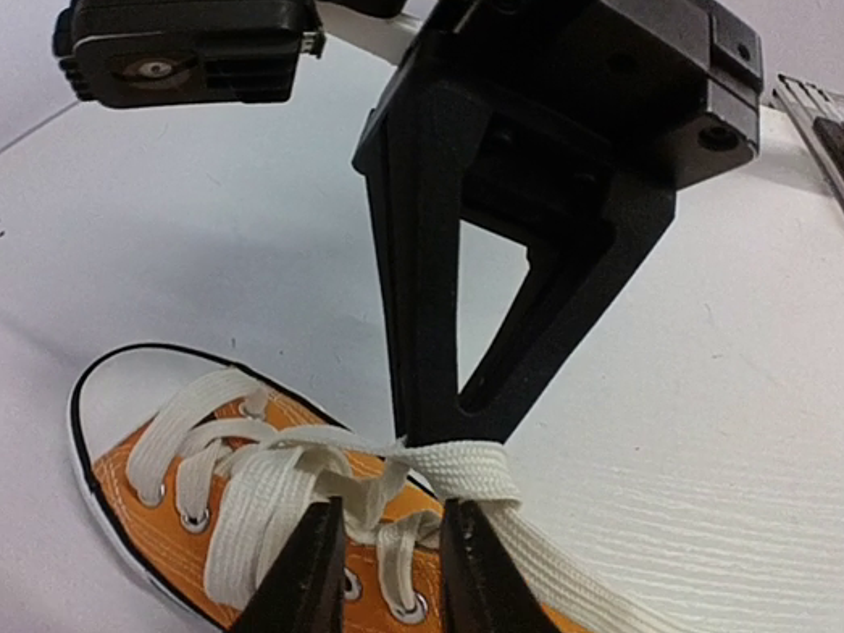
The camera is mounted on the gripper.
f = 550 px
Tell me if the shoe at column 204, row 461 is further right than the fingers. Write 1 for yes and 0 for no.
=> 0
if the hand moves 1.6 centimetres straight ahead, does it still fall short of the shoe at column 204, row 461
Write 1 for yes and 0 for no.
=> 1
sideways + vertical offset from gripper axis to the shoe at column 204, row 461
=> left: 5.7 centimetres; down: 3.2 centimetres
